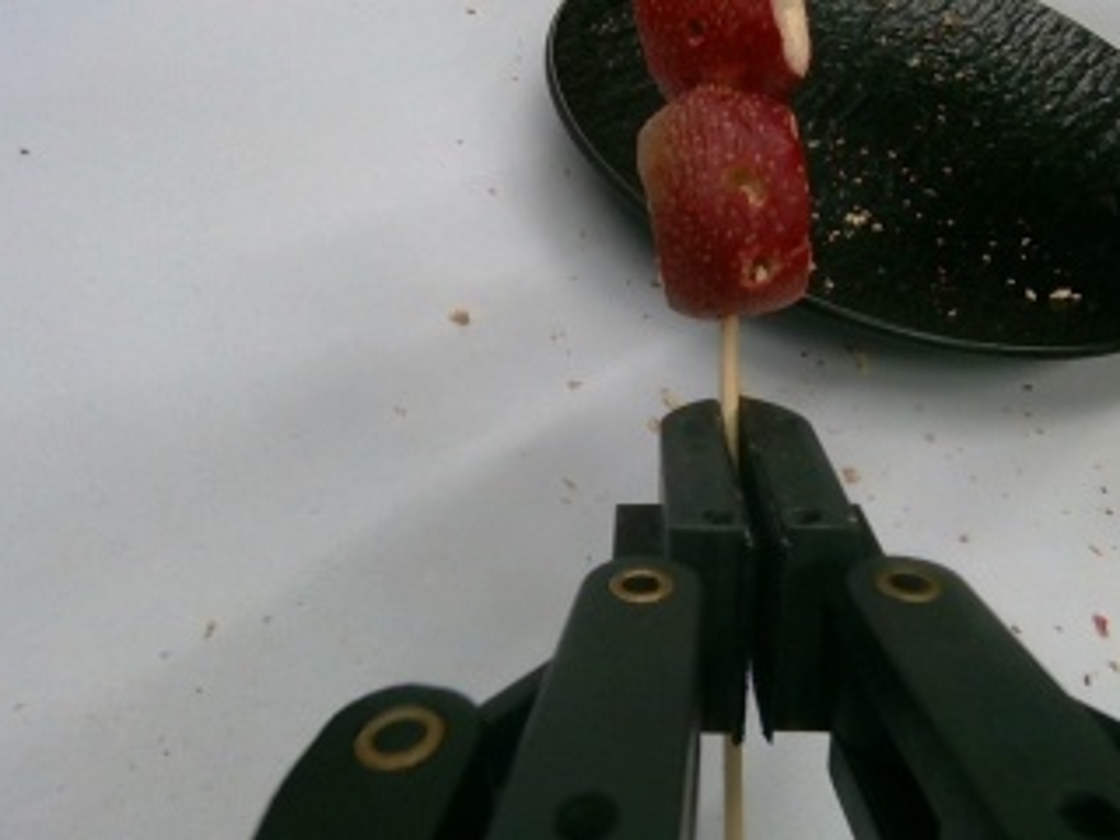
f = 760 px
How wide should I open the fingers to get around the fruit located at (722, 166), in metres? 0.019 metres
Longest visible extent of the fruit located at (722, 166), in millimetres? 29 millimetres
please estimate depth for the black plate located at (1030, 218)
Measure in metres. 0.221 metres
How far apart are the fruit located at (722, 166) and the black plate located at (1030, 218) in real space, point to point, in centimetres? 17.1 centimetres
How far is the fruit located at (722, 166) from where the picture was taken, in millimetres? 88 millimetres
